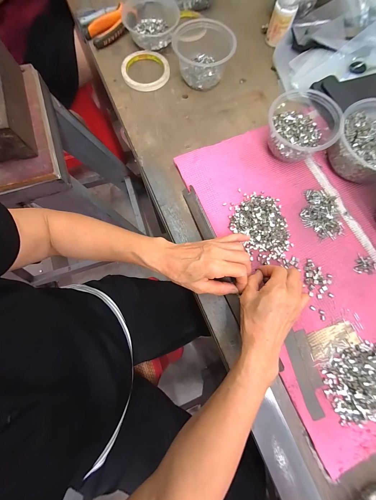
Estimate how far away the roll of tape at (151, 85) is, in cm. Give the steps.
Endpoints: (120, 71), (169, 71)
Real size ≈ 10.1 cm
Size in pixels = 169 − 120 = 49 px
Focal length ≈ 210 px
Distance from the camera = focal length × real size ÷ size in pixels = 210 × 10.1 ÷ 49 = 43.3 cm
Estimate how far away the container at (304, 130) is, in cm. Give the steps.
Endpoints: (268, 125), (342, 125)
Real size ≈ 12.7 cm
Size in pixels = 342 − 268 = 74 px
Distance from the camera = focal length × real size ÷ size in pixels = 210 × 12.7 ÷ 74 = 36.0 cm
